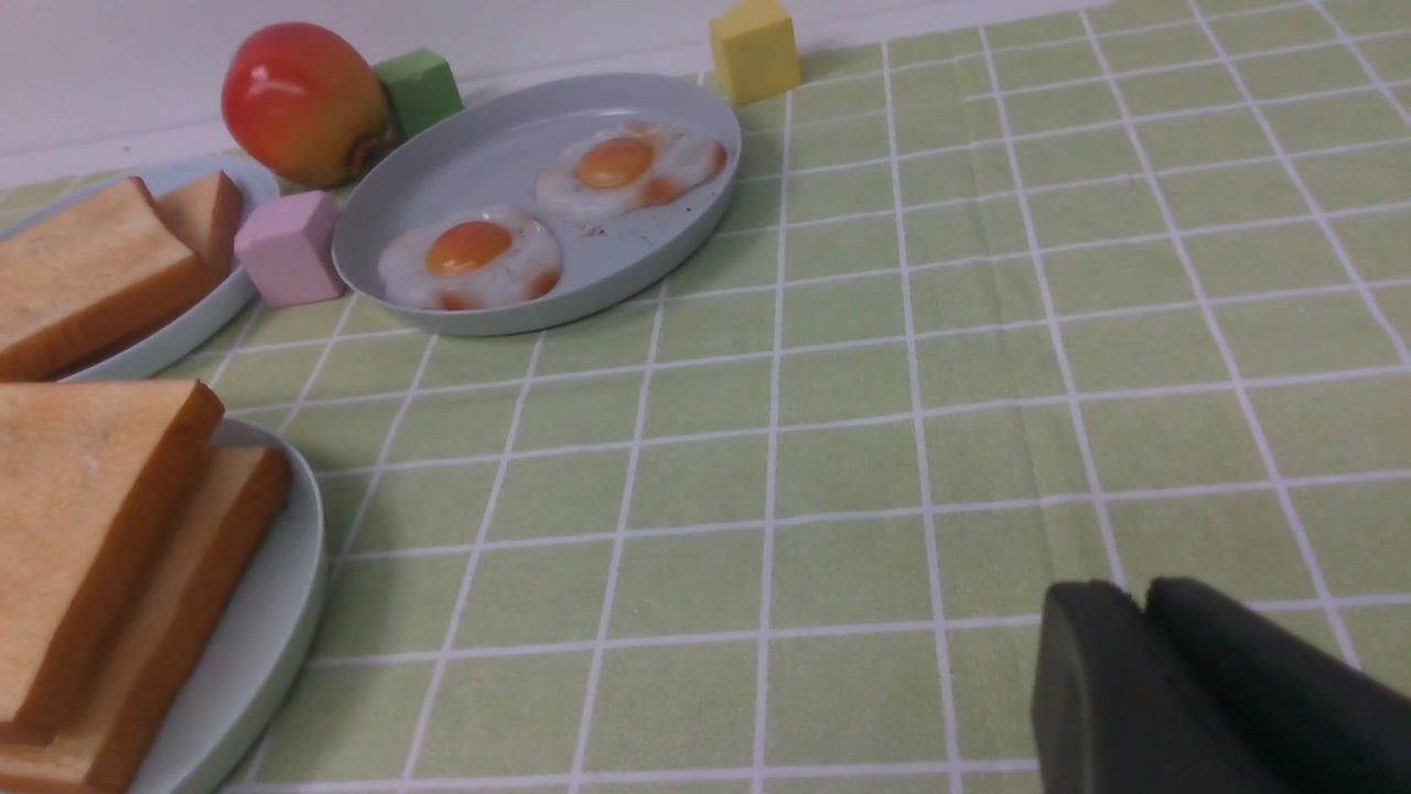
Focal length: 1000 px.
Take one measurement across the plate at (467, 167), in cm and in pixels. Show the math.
Actual size: about 18.4 cm
Edges: (340, 274), (741, 140)
Size in pixels = sqrt((741 - 340)^2 + (274 - 140)^2) = 423 px
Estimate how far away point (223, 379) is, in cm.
42.0
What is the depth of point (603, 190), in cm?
45.3
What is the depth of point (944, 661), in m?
0.261
